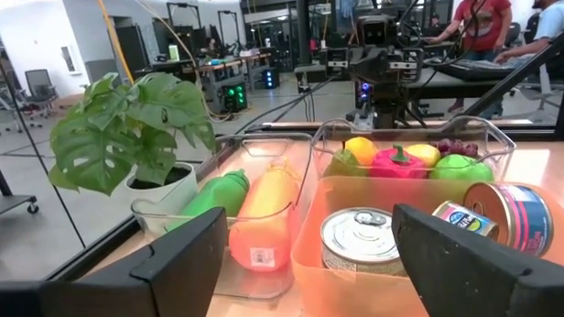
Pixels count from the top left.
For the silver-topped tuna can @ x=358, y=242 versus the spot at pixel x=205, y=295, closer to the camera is the spot at pixel x=205, y=295.
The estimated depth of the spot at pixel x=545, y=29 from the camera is 254 centimeters.
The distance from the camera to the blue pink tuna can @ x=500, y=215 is 29 centimeters.
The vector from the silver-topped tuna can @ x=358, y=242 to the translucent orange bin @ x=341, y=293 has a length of 5 centimeters.
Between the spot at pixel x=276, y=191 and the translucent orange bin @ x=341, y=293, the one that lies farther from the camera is the spot at pixel x=276, y=191.
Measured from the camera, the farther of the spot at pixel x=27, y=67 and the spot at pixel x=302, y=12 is the spot at pixel x=27, y=67.
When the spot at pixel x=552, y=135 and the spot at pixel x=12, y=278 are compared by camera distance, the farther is the spot at pixel x=12, y=278.
